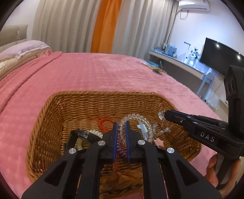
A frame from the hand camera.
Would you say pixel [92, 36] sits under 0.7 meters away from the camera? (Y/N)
N

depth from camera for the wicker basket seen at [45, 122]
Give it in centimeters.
Depth: 11.4 centimeters.

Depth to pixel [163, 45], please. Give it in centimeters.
The camera is 181.2 centimeters from pixel [163, 45].

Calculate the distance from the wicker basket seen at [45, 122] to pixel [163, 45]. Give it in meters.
About 2.461 meters.

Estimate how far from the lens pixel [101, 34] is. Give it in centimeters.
It's about 139.7 centimeters away.

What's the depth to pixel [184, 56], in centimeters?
Approximately 150.5 centimeters.

